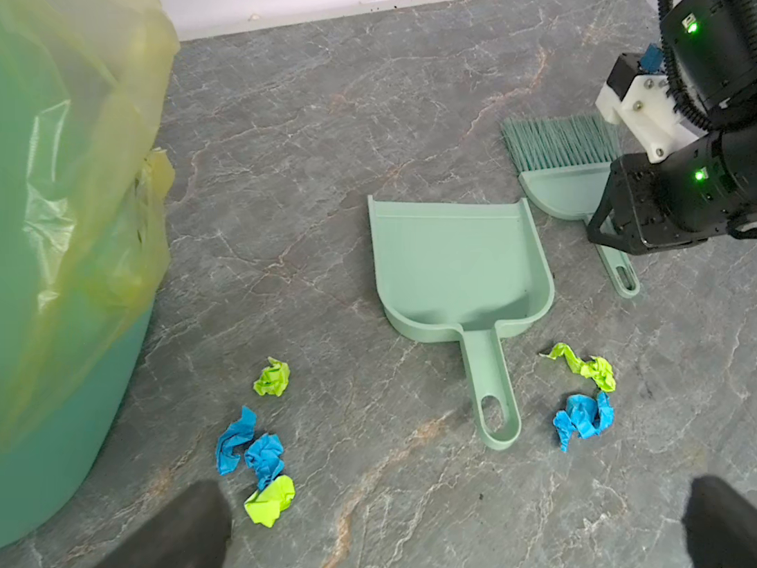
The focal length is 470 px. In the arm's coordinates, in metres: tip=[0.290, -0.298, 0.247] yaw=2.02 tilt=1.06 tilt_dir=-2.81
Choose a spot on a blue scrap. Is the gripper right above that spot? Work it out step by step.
Blue scrap: at (238, 434)
Where the gripper would land: (366, 555)
Gap right in the image ≈ -0.086 m
Gap up in the image ≈ 0.060 m
Image right, in the arm's axes = (cos(yaw), sin(yaw)) = (cos(2.02), sin(2.02)) = (-0.434, 0.901)
Image up, in the arm's axes = (-sin(yaw), cos(yaw)) = (-0.901, -0.434)
Move = gap right · image right + gap up · image up = -0.086 · (-0.434, 0.901) + 0.060 · (-0.901, -0.434) = (-0.017, -0.104) m
New position = tip + move = (0.290, -0.298) + (-0.017, -0.104) = (0.273, -0.402) m
Length of the move = √((-0.017)² + (-0.104)²) = 0.105 m
Lined up (within 0.02 m)? 0.105 ≥ 0.02, so no
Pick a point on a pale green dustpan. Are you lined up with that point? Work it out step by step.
Pale green dustpan: at (463, 281)
Where the gripper would land: (366, 555)
Gap right in the image ≈ 0.064 m
Gap up in the image ≈ 0.180 m
Image right, in the arm's axes = (cos(yaw), sin(yaw)) = (cos(2.02), sin(2.02)) = (-0.434, 0.901)
Image up, in the arm's axes = (-sin(yaw), cos(yaw)) = (-0.901, -0.434)
Move = gap right · image right + gap up · image up = 0.064 · (-0.434, 0.901) + 0.180 · (-0.901, -0.434) = (-0.190, -0.020) m
New position = tip + move = (0.290, -0.298) + (-0.190, -0.020) = (0.100, -0.318) m
Length of the move = √((-0.190)² + (-0.020)²) = 0.191 m
Lined up (within 0.02 m)? 0.191 ≥ 0.02, so no
